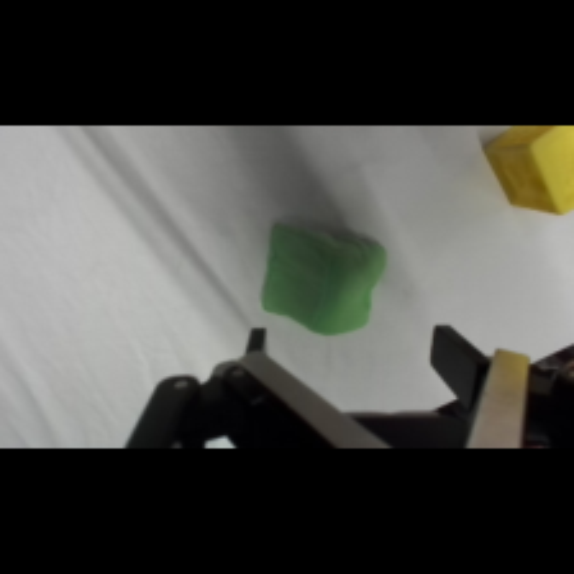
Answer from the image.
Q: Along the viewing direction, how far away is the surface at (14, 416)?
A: 0.34 m
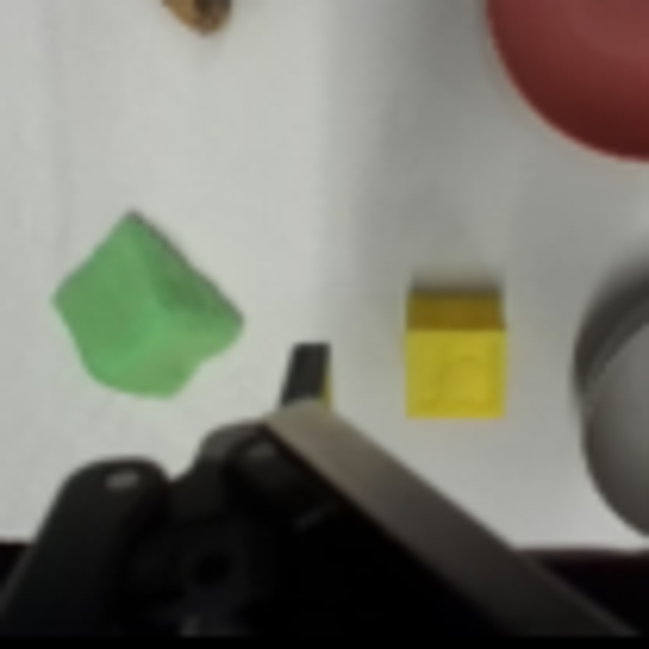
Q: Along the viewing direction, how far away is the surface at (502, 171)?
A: 0.42 m
